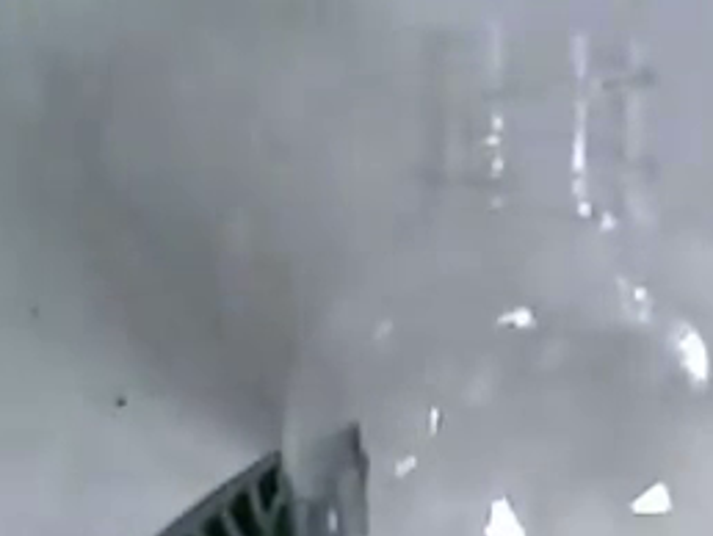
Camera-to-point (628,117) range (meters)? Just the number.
0.126

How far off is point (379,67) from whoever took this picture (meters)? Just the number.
0.122

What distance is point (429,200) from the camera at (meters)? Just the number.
0.128

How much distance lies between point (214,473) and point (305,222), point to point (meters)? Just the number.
0.027

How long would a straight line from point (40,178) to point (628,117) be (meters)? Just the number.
0.058

